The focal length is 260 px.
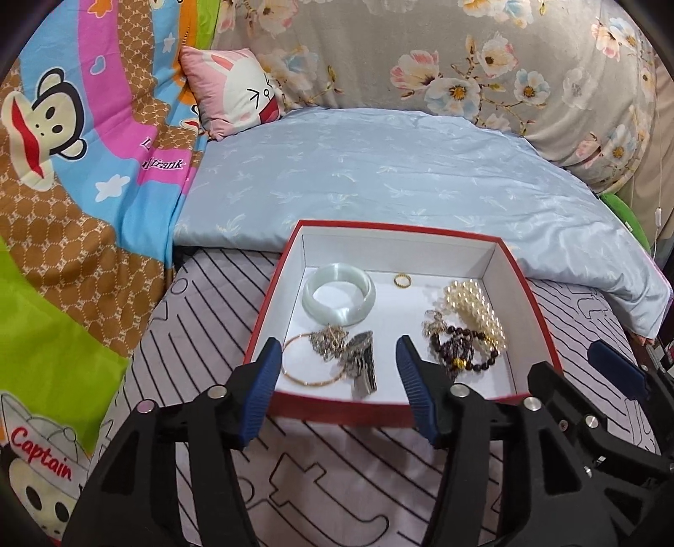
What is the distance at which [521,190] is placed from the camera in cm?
44.5

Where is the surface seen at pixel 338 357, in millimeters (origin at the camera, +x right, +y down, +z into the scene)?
(1, 74, 221)

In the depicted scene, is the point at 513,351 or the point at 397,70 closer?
the point at 513,351

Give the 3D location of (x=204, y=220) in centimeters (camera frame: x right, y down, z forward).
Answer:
(-17.9, -7.2, 31.5)

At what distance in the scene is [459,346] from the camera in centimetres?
21.3

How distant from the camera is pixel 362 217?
325mm

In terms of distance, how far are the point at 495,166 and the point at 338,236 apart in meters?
0.55

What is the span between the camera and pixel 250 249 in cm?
31.0

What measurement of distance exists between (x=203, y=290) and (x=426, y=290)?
257mm

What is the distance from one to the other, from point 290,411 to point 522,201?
527 mm

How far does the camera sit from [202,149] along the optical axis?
1.751ft

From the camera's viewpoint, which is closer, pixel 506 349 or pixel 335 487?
pixel 335 487

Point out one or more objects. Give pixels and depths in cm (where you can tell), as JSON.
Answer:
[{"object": "light blue quilt", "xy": [379, 177], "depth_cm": 41.7}, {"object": "pearl strand", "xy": [476, 309]}, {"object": "watch", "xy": [362, 366], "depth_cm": 20.5}, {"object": "thin gold bangle", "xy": [309, 364]}, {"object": "silver chain", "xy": [329, 338]}, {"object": "dark bead bracelet", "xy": [461, 351]}]

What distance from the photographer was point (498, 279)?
9.85 inches

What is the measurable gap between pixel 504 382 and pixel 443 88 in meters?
0.99

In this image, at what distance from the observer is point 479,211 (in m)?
0.35

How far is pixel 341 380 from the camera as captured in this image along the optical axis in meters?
0.20

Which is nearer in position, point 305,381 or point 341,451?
point 341,451
